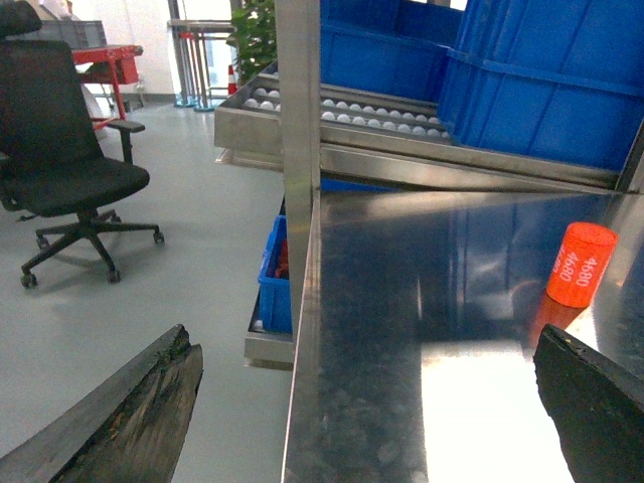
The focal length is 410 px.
Quick one: depth of the capacitor at (581, 264)? A rough figure will do. Answer: 42 cm
How long does the capacitor at (581, 264) measure from end to end? A rough figure will do. Answer: 10 cm
camera to the upright steel post at (299, 96) distance pls
A rough figure will do. Answer: 65 cm
Distance from the capacitor at (581, 264) to the upright steel post at (299, 96)? A rough figure will do. Answer: 47 cm
